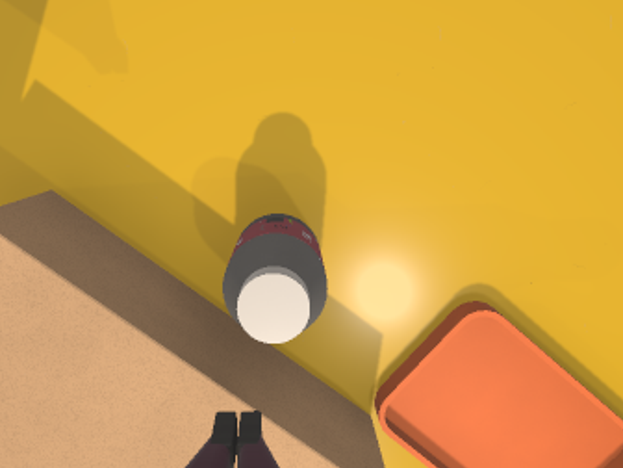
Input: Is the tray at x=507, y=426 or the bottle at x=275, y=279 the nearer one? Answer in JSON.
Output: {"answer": "bottle"}
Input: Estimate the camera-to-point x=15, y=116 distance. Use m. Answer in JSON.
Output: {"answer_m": 0.349}
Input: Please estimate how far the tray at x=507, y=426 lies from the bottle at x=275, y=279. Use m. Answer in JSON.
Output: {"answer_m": 0.204}
